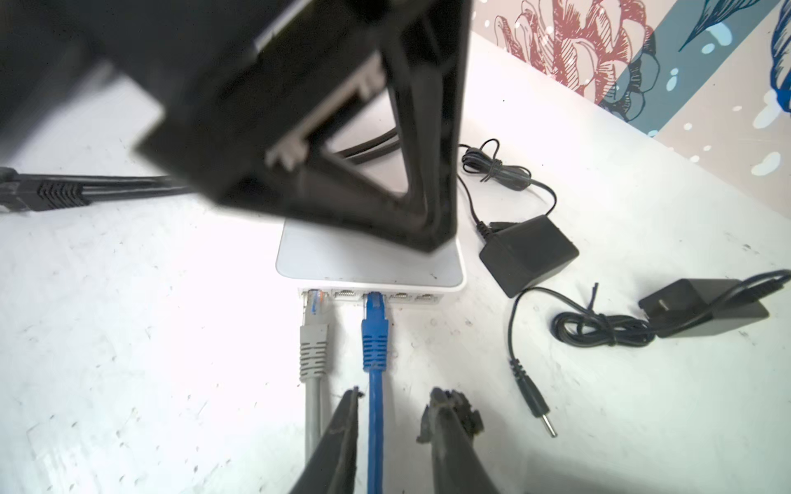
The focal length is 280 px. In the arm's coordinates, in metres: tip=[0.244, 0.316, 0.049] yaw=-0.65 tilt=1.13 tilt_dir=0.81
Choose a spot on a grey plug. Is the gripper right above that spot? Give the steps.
Grey plug: pixel (314, 310)
Spot straight below the gripper: (374, 416)
Offset right in the picture ~ -0.031 m
Offset up in the picture ~ 0.043 m
Picture right, in the arm's axes = (cos(yaw), sin(yaw)) = (cos(-0.65), sin(-0.65)) = (0.796, -0.605)
Picture up, in the arm's axes = (-sin(yaw), cos(yaw)) = (0.605, 0.796)
Move = offset right * picture right + offset up * picture up = -0.031 * (0.796, -0.605) + 0.043 * (0.605, 0.796) = (0.001, 0.053) m
Target = tip + move = (0.244, 0.316) + (0.001, 0.053) = (0.245, 0.369) m
Length of the move = sqrt(0.001**2 + 0.053**2) = 0.053 m
Lined up (within 0.02 m)? 0.053 >= 0.02, so no
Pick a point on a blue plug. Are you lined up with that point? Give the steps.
Blue plug: pixel (374, 310)
Spot straight below the gripper: (374, 416)
Offset right in the picture ~ -0.002 m
Offset up in the picture ~ 0.042 m
Picture right, in the arm's axes = (cos(yaw), sin(yaw)) = (cos(-0.65), sin(-0.65)) = (0.796, -0.605)
Picture up, in the arm's axes = (-sin(yaw), cos(yaw)) = (0.605, 0.796)
Move = offset right * picture right + offset up * picture up = -0.002 * (0.796, -0.605) + 0.042 * (0.605, 0.796) = (0.024, 0.035) m
Target = tip + move = (0.244, 0.316) + (0.024, 0.035) = (0.268, 0.351) m
Length of the move = sqrt(0.024**2 + 0.035**2) = 0.042 m
Lined up (within 0.02 m)? 0.042 >= 0.02, so no
